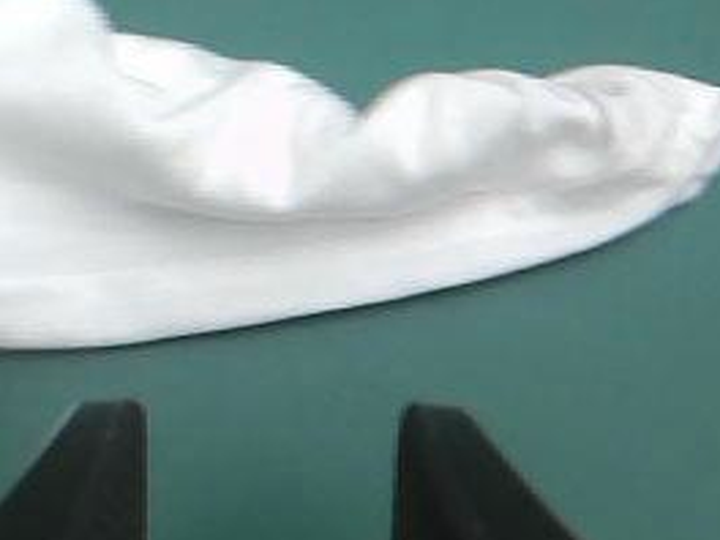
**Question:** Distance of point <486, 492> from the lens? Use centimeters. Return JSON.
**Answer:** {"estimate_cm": 10.3}

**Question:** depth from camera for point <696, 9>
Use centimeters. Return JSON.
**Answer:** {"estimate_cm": 36.4}

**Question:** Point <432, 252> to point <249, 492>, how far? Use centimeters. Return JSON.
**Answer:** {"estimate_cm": 7.4}

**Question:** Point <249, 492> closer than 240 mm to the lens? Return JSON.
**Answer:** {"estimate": false}

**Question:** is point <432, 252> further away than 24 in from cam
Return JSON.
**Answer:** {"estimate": false}

